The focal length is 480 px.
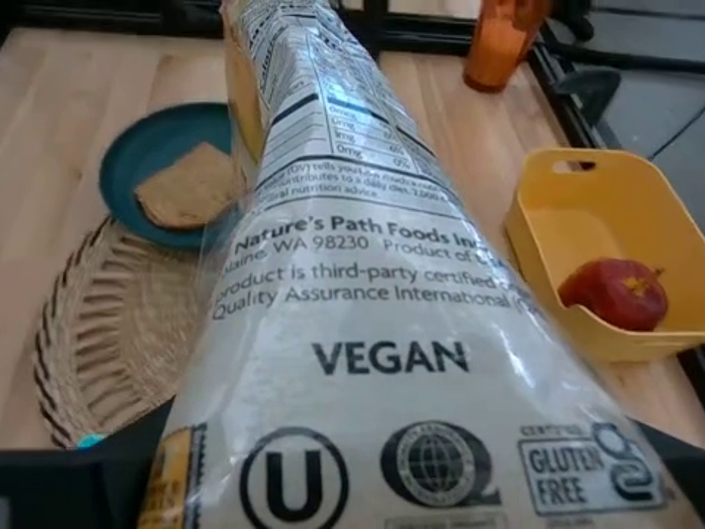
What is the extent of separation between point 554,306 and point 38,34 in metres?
0.70

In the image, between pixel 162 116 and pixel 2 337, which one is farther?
pixel 162 116

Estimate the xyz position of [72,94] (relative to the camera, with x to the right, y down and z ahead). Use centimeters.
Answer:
(-33.0, -20.0, 53.8)

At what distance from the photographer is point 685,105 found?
235.1 cm

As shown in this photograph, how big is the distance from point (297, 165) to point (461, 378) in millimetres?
52

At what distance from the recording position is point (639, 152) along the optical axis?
208.3 centimetres

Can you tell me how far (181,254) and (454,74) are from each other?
468mm

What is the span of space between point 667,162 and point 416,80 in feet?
6.31

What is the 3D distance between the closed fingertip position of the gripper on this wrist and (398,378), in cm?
4.7

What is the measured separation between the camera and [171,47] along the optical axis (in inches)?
24.39

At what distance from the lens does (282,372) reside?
6.2 cm

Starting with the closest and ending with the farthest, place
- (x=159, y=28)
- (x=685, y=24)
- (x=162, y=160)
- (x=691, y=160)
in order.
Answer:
(x=162, y=160), (x=159, y=28), (x=691, y=160), (x=685, y=24)

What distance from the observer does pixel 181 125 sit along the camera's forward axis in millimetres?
486

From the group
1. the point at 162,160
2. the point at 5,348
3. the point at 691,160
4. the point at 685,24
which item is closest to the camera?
the point at 5,348

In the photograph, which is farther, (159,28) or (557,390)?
(159,28)

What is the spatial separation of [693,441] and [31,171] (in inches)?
25.90

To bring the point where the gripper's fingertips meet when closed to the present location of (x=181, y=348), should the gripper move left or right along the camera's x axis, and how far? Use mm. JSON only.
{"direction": "left", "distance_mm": 142}

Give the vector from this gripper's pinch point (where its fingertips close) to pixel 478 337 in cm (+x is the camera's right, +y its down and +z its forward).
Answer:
(1.4, -0.9, -4.1)

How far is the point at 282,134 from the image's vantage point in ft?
0.35

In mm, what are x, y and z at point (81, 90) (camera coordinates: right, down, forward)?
(-324, -208, 546)

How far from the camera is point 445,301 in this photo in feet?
0.23

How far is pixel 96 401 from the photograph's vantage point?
0.34m

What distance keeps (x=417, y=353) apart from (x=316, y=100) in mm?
70

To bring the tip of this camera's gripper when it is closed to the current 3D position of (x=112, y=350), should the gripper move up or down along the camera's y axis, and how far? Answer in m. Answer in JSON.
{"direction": "down", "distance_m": 0.050}

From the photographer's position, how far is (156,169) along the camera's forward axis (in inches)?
18.30

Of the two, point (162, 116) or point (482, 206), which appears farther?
point (482, 206)

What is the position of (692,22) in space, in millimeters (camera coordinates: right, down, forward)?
(1929, -1374, 2828)
